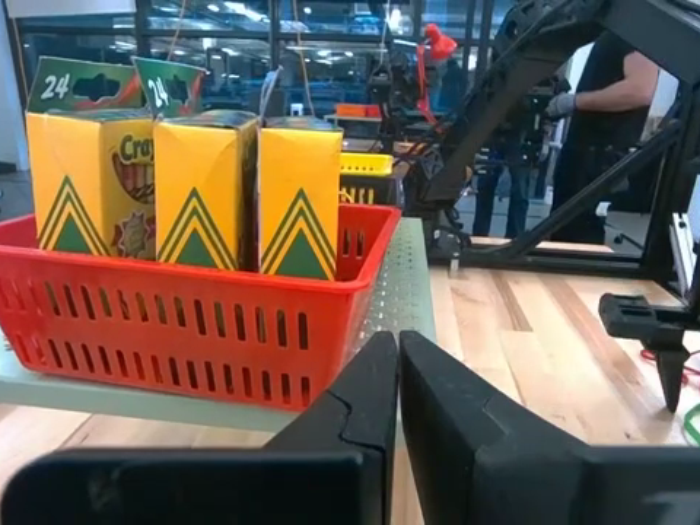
In terms of distance to the camera, which is greater: the point at (671, 222) or the point at (96, 446)?
the point at (671, 222)
Which one is closer to the lens, the point at (411, 188) or the point at (531, 67), in this image?
the point at (531, 67)
Of the point at (422, 468) and the point at (576, 25), which lies nearer to the camera?
the point at (422, 468)
Distance, the point at (411, 188) to the point at (96, 446), in inches?
~20.6 inches
Does the point at (388, 308) fall at a range of less than 17 inches from the camera?
yes
